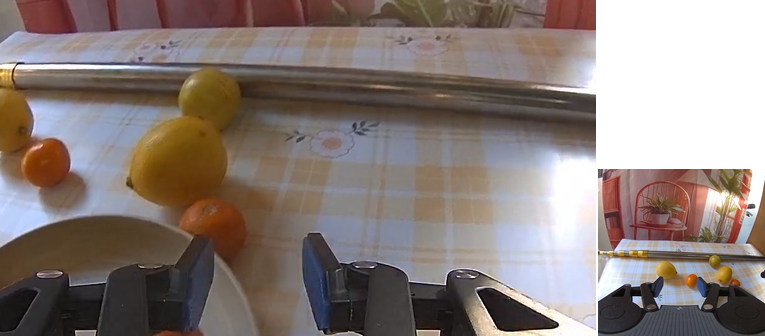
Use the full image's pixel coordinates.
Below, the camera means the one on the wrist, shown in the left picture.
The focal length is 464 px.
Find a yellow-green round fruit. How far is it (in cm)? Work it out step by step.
Pixel: (209, 94)
Edge pixels: (183, 84), (239, 109)
Size in pixels = √((239 - 183)² + (109 - 84)²) = 61 px
Physical size ≈ 4.7 cm
Depth = focal length × physical size / size in pixels = 464 × 4.7 / 61 = 35.8 cm
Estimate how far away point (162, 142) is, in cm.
27.5
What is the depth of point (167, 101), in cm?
40.2
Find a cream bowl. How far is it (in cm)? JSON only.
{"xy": [62, 247], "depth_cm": 25.9}
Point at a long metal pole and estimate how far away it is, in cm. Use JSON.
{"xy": [401, 81], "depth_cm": 32.8}
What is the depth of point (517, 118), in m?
0.306
